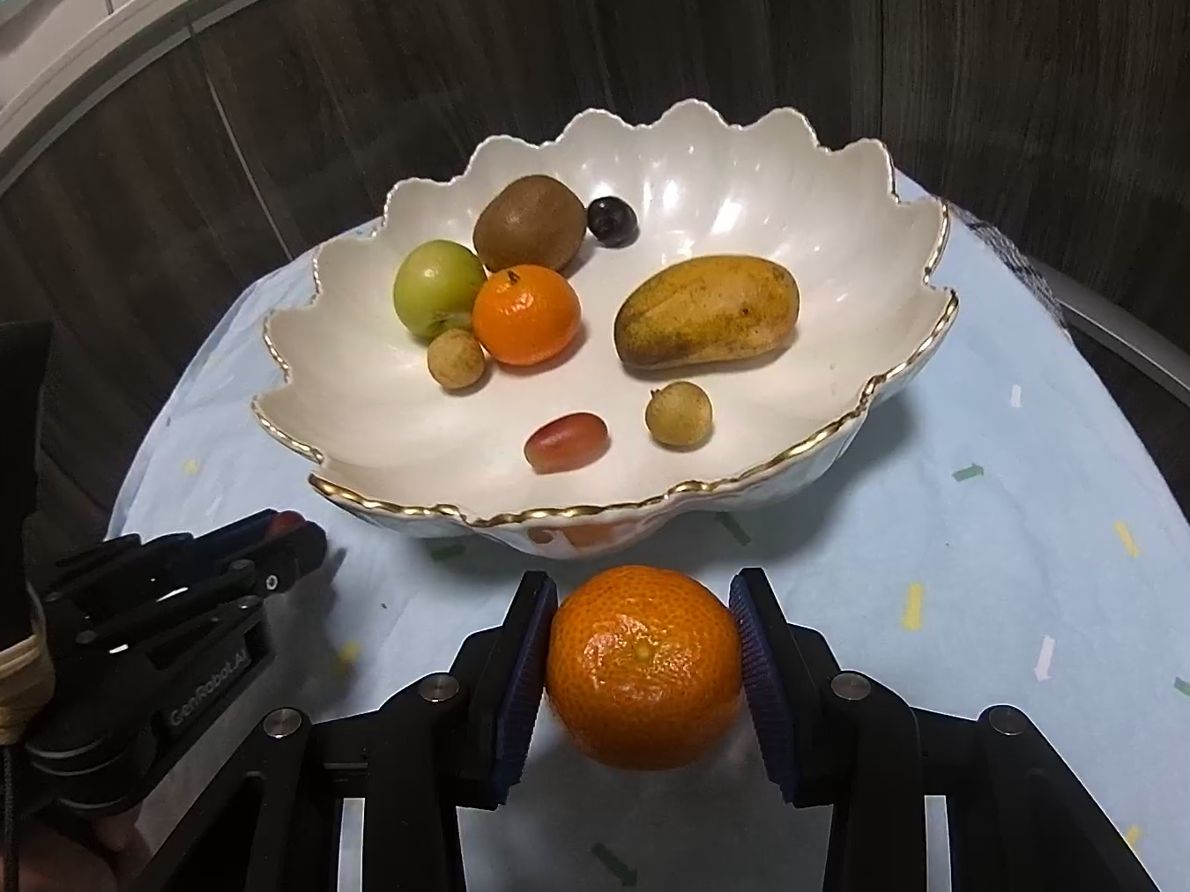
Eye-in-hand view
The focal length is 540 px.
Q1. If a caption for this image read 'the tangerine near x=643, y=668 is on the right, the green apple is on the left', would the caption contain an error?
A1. no

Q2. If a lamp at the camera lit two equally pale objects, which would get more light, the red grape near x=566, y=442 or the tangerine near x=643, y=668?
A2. the tangerine

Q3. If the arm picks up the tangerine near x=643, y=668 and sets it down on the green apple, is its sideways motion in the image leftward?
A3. yes

